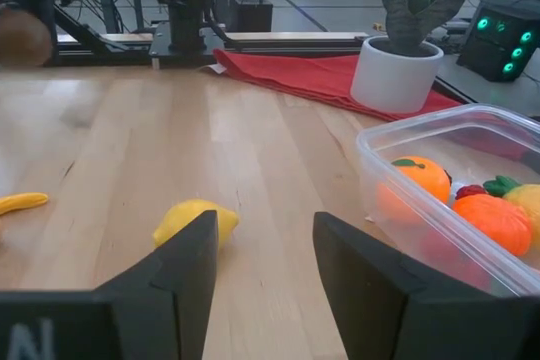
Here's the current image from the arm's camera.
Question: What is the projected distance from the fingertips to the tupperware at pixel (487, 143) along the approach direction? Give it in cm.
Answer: 20.9 cm or so.

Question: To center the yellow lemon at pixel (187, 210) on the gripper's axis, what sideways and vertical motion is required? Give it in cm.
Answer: Move 4.4 cm left and 4.7 cm down.

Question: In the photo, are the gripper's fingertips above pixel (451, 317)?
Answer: Yes.

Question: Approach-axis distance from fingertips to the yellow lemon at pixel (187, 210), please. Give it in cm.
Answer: The yellow lemon at pixel (187, 210): 11.2 cm.

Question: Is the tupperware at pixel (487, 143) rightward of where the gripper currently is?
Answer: yes

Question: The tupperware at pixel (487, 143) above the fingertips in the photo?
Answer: Yes.

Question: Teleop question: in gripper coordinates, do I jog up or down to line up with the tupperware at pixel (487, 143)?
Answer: Move the gripper down.

